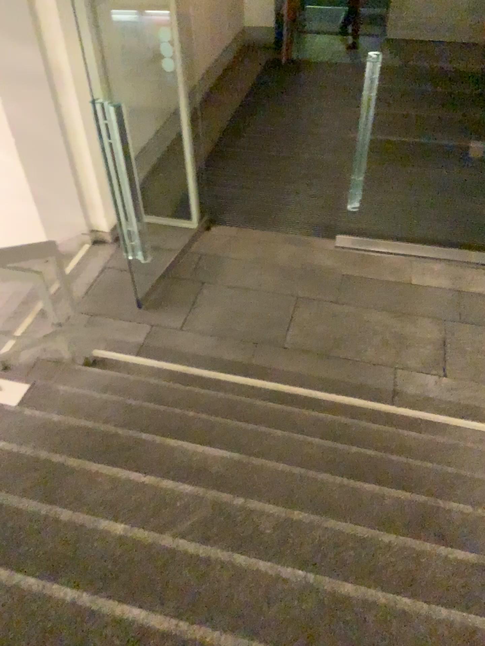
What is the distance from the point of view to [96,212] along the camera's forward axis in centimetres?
463

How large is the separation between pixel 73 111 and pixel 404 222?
2.93m

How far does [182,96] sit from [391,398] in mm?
2641

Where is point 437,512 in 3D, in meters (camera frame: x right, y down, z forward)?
(0.82, 0.82, 2.26)

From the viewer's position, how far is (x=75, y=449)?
2412mm

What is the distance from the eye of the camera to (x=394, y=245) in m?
4.63

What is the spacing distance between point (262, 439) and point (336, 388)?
0.89 m

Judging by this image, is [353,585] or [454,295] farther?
[454,295]

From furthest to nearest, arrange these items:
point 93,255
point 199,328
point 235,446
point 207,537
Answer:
1. point 93,255
2. point 199,328
3. point 235,446
4. point 207,537

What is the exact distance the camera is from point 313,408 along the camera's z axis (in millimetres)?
3135

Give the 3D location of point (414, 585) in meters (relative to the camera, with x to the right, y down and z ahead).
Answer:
(0.59, 0.92, 1.83)

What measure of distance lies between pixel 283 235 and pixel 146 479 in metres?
2.99

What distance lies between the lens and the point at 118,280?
173 inches

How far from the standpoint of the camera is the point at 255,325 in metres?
3.98

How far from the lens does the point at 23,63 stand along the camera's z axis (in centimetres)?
379

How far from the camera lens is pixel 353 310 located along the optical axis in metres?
4.07

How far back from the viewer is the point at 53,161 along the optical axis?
428 centimetres

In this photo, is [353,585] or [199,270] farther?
[199,270]

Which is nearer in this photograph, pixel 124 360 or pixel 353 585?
pixel 353 585

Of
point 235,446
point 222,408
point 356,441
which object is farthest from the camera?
point 222,408

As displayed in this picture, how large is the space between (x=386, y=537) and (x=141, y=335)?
2367 millimetres

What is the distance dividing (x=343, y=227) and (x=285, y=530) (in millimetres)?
3317

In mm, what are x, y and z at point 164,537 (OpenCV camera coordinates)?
(-267, 765, 1864)
